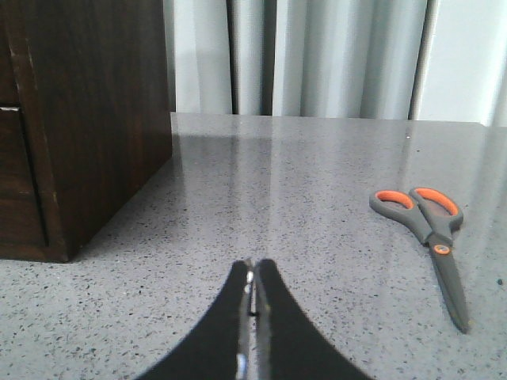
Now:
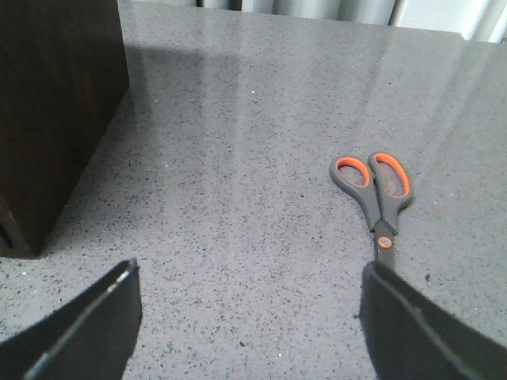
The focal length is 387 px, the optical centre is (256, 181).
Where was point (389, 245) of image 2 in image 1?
[447, 251]
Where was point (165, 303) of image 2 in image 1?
[201, 298]
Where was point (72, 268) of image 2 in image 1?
[104, 270]
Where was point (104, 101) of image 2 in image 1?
[150, 152]
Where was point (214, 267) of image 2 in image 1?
hidden
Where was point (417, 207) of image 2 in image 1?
[470, 229]
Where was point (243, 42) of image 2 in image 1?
[275, 131]
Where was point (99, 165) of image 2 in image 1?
[140, 201]
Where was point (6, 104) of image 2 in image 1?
[71, 92]
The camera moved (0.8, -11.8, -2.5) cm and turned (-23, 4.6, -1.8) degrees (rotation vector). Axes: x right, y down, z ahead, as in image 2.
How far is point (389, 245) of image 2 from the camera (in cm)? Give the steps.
Match in image 1: (447, 251)
Lens distortion: small
Corrected for the turn = (447, 251) rotated by (23, -4.6, 1.8) degrees = (411, 99)
Disparity in y = 99 - 245 = -146 px
Pixels from centre = 99 - 181 = -82 px
Depth = (focal length · move down - pixels from centre · move ahead) / disparity = (387 · (-11.8) - (-82) · (-2.5)) / (-146) = (-4566.6 - 205) / (-146) = -4771.6 / (-146) = 32.7 cm
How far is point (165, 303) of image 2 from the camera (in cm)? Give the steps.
Match in image 1: (201, 298)
Lens distortion: small
Corrected for the turn = (201, 298) rotated by (23, -4.6, 1.8) degrees = (170, 137)
Disparity in y = 137 - 303 = -166 px
Pixels from centre = 137 - 181 = -44 px
Depth = (focal length · move down - pixels from centre · move ahead) / disparity = (387 · (-11.8) - (-44) · (-2.5)) / (-166) = (-4566.6 - 110) / (-166) = -4676.6 / (-166) = 28.2 cm
